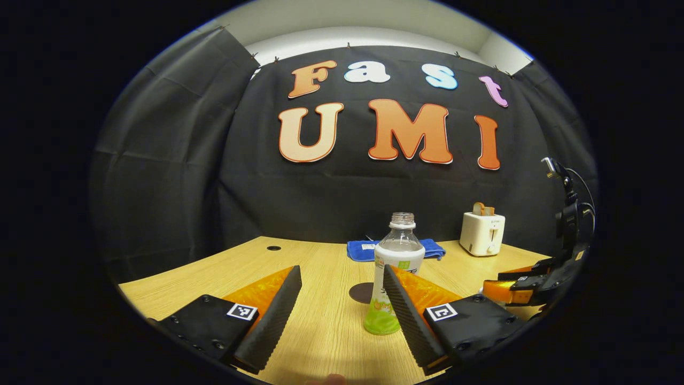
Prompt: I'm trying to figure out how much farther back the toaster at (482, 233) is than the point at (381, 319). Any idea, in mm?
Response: 179

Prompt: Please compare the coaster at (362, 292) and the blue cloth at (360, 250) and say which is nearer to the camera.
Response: coaster

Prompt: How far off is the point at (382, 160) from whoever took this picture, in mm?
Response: 479

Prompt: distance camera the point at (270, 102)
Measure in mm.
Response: 554

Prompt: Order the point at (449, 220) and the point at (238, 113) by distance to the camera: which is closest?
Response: point at (449, 220)

